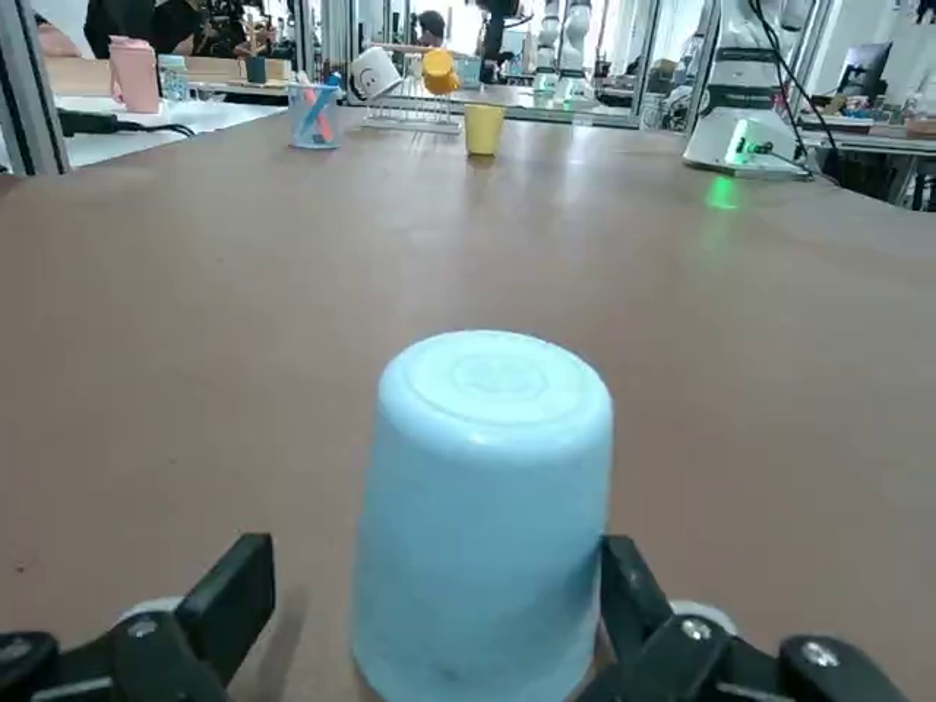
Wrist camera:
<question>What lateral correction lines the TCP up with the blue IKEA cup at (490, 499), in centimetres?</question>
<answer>right 1.3 centimetres</answer>
